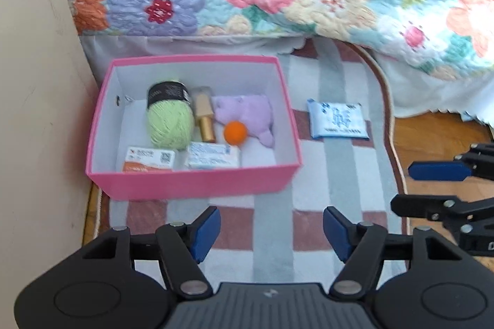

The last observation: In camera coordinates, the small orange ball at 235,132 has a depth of 42.2 centimetres.
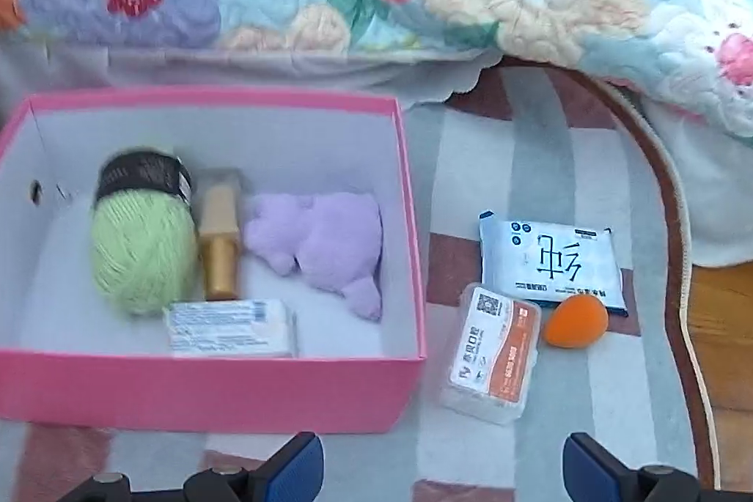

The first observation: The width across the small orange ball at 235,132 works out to 4.2 centimetres.
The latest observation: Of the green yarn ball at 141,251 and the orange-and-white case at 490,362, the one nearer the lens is the green yarn ball.
